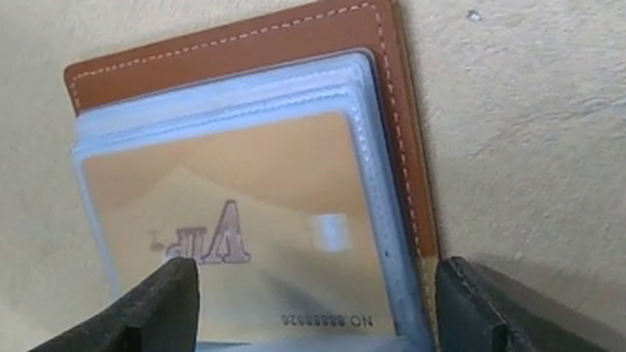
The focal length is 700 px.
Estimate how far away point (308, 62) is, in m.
0.15
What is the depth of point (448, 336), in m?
0.14
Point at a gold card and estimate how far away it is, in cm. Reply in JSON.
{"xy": [264, 204], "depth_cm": 16.2}
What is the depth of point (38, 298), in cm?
24.7
